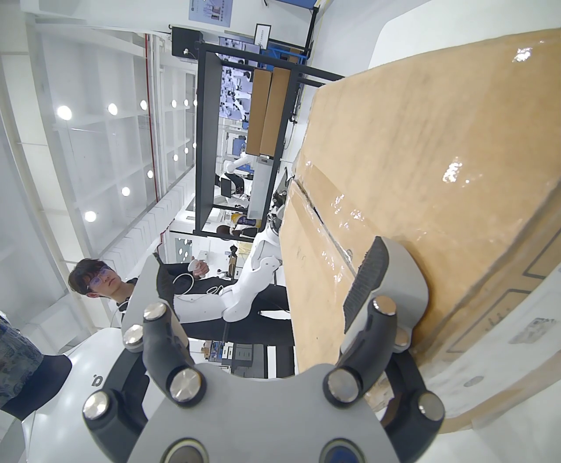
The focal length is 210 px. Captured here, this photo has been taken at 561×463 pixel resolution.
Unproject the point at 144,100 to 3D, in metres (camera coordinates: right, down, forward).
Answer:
(-2.744, -2.735, 4.258)

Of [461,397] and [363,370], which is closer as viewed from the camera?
[363,370]

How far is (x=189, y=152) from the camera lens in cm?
555.1

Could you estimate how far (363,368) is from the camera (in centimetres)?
6.0

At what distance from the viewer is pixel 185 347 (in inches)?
2.98

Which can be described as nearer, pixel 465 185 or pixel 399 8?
pixel 465 185

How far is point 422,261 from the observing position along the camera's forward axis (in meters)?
0.087

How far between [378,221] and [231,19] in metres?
4.411

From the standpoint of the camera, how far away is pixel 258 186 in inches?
37.51

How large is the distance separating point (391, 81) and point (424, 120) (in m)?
0.048

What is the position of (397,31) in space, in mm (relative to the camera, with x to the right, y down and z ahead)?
(242, -400, 386)

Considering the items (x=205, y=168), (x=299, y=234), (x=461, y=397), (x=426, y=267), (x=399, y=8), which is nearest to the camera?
(x=426, y=267)

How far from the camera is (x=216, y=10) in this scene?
2.904 metres

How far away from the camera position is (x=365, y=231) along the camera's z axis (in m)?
0.132

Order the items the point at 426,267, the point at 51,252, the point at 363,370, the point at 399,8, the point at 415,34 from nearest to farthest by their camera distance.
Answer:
the point at 363,370, the point at 426,267, the point at 415,34, the point at 399,8, the point at 51,252

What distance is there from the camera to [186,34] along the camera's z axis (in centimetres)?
303.9

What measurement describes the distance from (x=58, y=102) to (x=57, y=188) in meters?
1.219

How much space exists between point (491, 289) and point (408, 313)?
0.027 metres

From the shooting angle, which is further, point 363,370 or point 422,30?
point 422,30

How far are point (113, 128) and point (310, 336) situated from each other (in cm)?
507.4

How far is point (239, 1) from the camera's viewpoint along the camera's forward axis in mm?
2913

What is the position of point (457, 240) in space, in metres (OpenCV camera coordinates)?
(0.065, 0.003, 0.073)

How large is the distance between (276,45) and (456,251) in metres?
4.390
